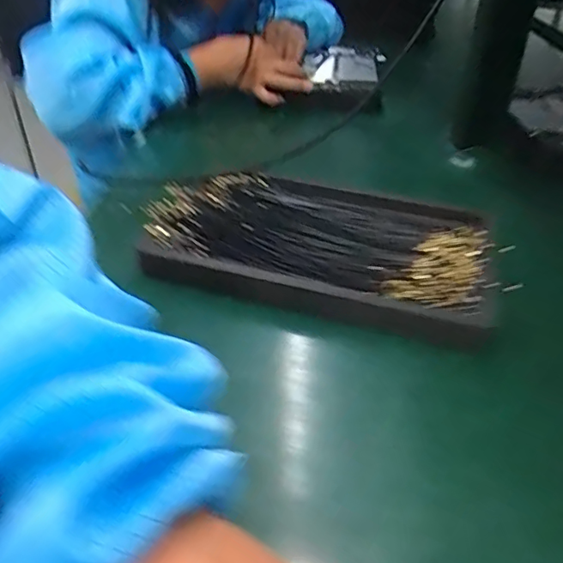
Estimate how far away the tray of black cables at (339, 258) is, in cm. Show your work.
Opposite edges: (144, 214), (499, 285)
Actual size ≈ 28.1 cm
Size in the image = √((499 - 144)² + (285 - 214)²) = 362 px
Focal length ≈ 530 px
Distance from the camera = focal length · actual size / size in the image = 530 · 28.1 / 362 = 41.1 cm
